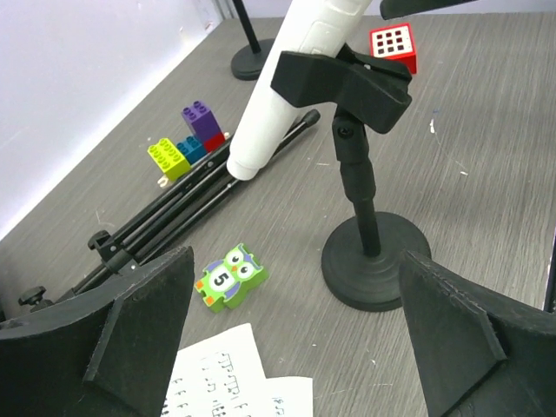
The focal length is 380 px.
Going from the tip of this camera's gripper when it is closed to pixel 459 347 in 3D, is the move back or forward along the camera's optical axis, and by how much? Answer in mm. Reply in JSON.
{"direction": "back", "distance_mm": 59}

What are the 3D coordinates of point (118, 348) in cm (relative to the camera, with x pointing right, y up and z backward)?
(-3.8, -3.3, -9.1)

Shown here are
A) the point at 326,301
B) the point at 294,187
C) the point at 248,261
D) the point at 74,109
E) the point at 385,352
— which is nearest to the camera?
the point at 385,352

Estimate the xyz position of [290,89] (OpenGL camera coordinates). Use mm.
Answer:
(8, 69, -217)

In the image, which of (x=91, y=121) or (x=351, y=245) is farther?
(x=91, y=121)

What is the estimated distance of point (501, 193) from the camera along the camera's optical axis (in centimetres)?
38.0

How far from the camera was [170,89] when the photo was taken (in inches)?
29.16

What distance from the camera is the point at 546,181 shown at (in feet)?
1.221

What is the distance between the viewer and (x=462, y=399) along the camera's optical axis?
0.088 meters

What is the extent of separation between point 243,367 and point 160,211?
8.59 inches

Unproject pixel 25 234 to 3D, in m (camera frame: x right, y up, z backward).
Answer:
(-0.382, -0.039, -0.589)

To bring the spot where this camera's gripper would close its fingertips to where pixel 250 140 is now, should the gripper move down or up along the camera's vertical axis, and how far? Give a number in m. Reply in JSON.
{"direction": "up", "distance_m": 0.066}

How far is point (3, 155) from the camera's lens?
601 millimetres

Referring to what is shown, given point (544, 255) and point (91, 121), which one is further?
point (91, 121)

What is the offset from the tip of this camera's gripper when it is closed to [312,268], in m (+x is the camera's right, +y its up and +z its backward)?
(0.030, -0.045, -0.246)

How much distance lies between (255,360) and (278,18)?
716 mm

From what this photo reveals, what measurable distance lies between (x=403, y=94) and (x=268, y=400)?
266 millimetres

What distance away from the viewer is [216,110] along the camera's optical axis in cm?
64.2

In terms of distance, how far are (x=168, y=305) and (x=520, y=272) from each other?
0.326 meters

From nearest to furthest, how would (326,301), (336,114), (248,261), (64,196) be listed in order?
(336,114)
(326,301)
(248,261)
(64,196)

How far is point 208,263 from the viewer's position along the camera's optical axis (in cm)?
44.3

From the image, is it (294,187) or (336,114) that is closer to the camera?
(336,114)

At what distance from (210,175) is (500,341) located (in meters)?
0.430

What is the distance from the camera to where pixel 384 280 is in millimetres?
345

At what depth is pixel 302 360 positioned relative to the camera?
338 millimetres

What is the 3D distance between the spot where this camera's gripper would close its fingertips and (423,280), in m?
0.052

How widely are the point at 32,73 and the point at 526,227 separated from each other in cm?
71.6
